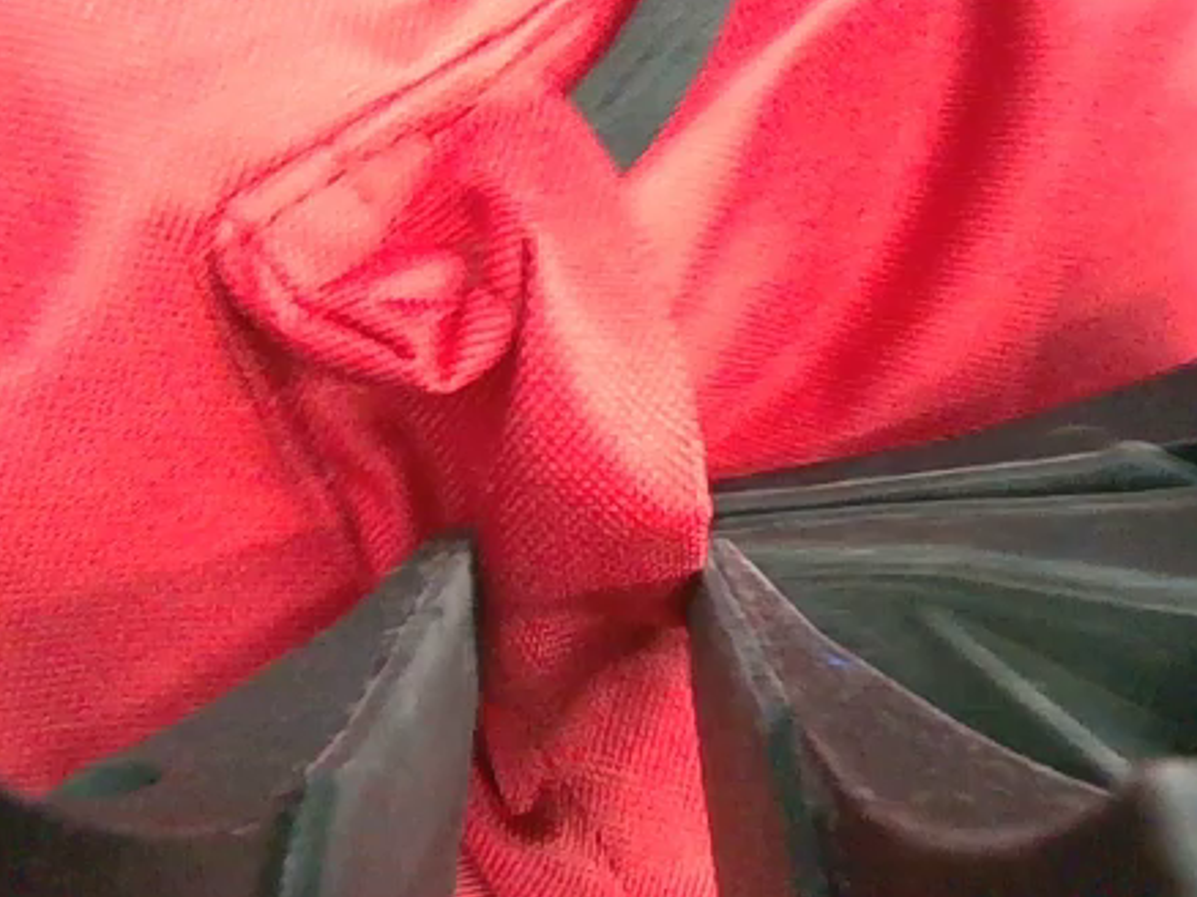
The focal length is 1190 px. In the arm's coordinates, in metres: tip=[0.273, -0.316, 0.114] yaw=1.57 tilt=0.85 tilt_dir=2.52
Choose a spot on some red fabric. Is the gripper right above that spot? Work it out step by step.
Red fabric: pixel (140, 285)
Going straight down, the gripper lands at: (580, 548)
Offset right in the picture ≈ -0.049 m
Offset up in the picture ≈ 0.036 m
Picture right, in the arm's axes = (cos(yaw), sin(yaw)) = (cos(1.57), sin(1.57)) = (0.001, 1.000)
Picture up, in the arm's axes = (-sin(yaw), cos(yaw)) = (-1.000, 0.001)
Move = offset right × picture right + offset up × picture up = -0.049 × (0.001, 1.000) + 0.036 × (-1.000, 0.001) = (-0.036, -0.049) m
New position = tip + move = (0.273, -0.316) + (-0.036, -0.049) = (0.237, -0.365) m
Distance to move = √((-0.036)² + (-0.049)²) = 0.061 m
Lined up (within 0.02 m)? 0.061 ≥ 0.02, so no
